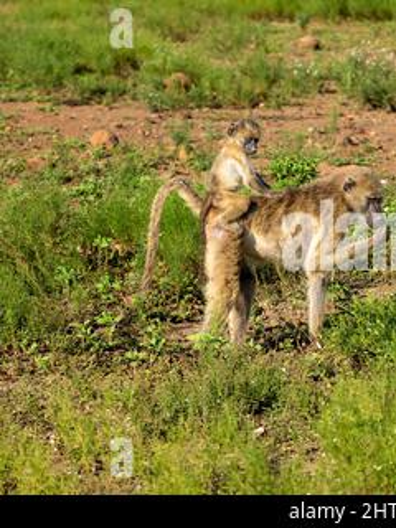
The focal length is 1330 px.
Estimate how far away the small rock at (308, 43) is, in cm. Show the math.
Opposite edges: (296, 42), (321, 43)
Real span ≈ 34.8 cm
Span in pixels = √((321 - 296)² + (43 - 42)²) = 25 px
Depth = focal length · real span / span in pixels = 1330 · 34.8 / 25 = 1851.4 cm
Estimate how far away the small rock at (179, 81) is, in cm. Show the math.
Opposite edges: (163, 80), (193, 83)
Real span ≈ 34.4 cm
Span in pixels = √((193 - 163)² + (83 - 80)²) = 30 px
Depth = focal length · real span / span in pixels = 1330 · 34.4 / 30 = 1525.1 cm
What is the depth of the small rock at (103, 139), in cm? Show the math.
Opposite edges: (89, 138), (118, 139)
Real span ≈ 28.4 cm
Span in pixels = √((118 - 89)² + (139 - 138)²) = 29 px
Depth = focal length · real span / span in pixels = 1330 · 28.4 / 29 = 1302.5 cm
